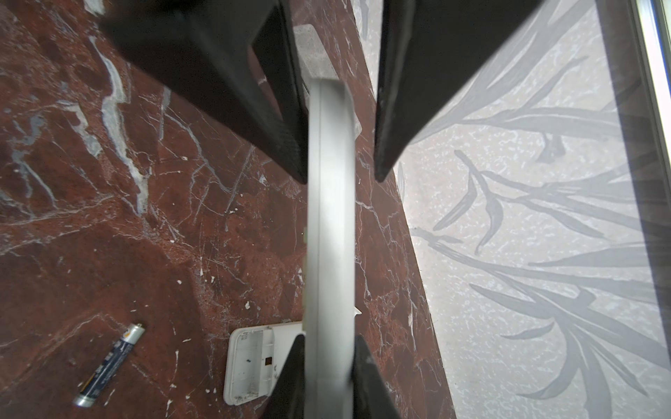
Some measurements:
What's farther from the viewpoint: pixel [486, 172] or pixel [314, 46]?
Pixel [486, 172], I'd say.
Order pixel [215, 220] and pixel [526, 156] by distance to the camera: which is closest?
Pixel [215, 220] is closer.
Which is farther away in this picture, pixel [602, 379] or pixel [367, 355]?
Pixel [602, 379].
